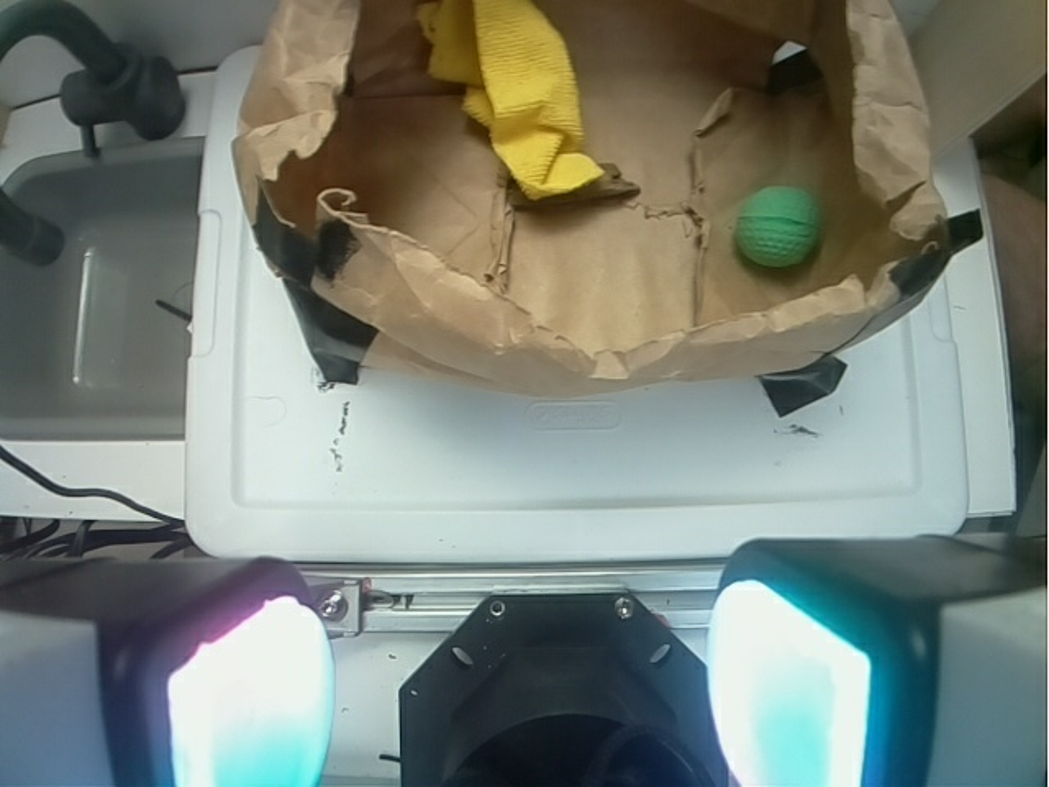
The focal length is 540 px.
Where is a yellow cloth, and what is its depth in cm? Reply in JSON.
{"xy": [497, 48], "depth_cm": 23.6}
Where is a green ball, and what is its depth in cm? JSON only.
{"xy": [777, 228], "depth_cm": 24.8}
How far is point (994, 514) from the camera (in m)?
0.27
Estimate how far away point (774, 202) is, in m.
0.25
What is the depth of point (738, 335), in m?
0.16
